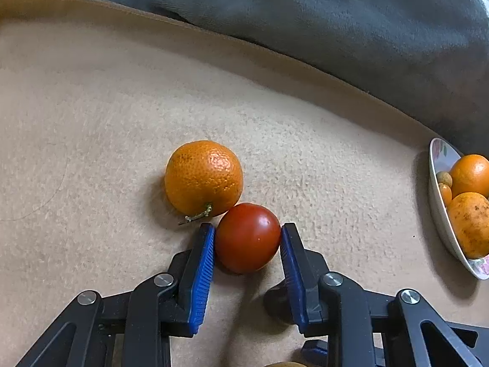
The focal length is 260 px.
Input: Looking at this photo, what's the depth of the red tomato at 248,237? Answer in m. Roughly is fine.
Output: 0.11
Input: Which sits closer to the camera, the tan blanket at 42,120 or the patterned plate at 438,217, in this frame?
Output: tan blanket
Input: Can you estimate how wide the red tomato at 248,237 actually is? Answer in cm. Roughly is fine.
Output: 3
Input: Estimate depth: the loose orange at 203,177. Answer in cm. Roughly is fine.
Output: 11
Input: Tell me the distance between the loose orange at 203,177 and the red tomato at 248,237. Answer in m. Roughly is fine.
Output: 0.03
